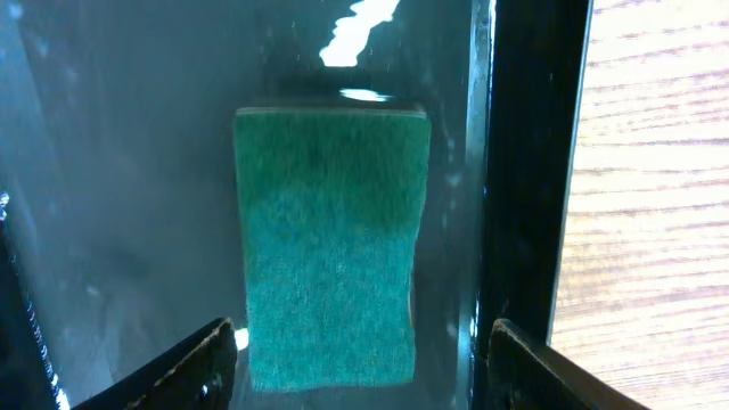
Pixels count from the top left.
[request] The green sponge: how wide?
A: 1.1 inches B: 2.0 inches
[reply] B
